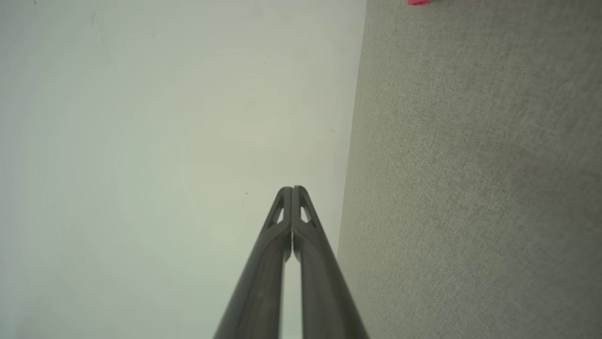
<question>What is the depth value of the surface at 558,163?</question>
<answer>Estimated at 10.9 cm.</answer>
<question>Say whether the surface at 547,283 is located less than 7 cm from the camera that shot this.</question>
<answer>No.</answer>
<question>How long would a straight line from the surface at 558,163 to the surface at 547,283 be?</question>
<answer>About 6.4 cm, straight-line.</answer>
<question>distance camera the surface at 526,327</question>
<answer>Roughly 12.5 cm.</answer>
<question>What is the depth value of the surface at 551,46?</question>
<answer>10.7 cm or so.</answer>
